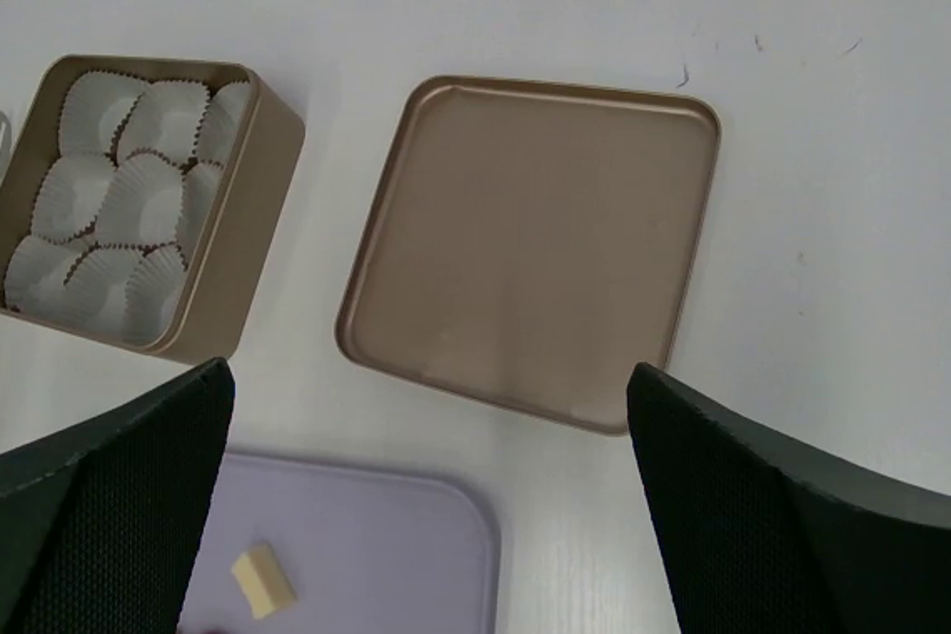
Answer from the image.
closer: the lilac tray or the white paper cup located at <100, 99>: the lilac tray
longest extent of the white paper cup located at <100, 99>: 2.6 inches
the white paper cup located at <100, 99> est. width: 1.7 inches
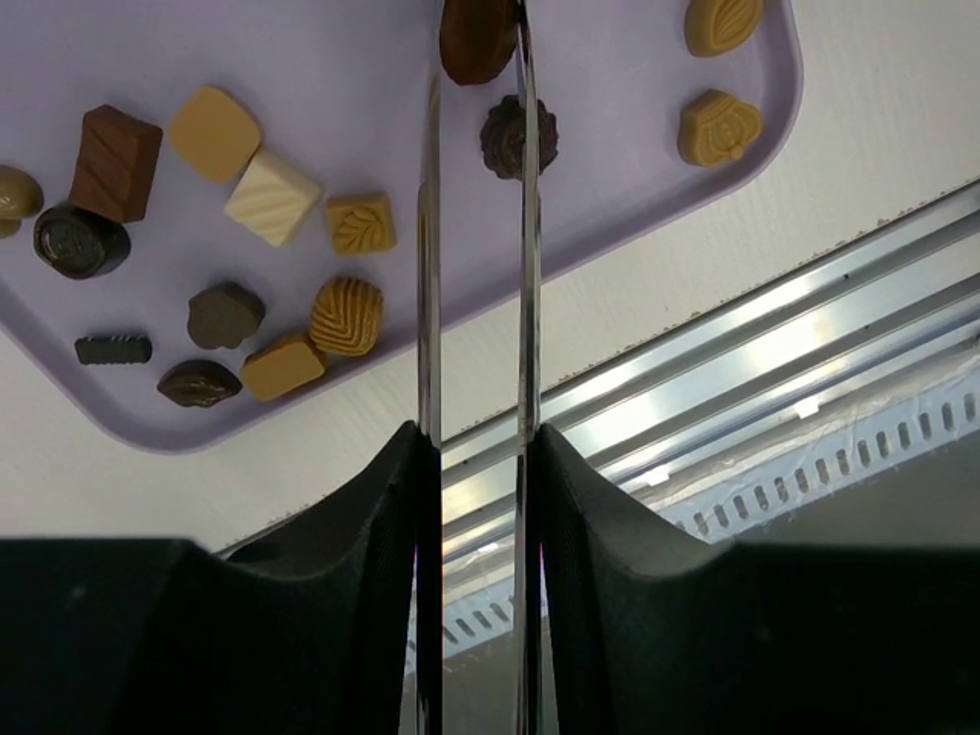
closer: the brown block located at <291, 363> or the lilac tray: the lilac tray
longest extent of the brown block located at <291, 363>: 1.3 inches
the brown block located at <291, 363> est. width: 0.7 inches
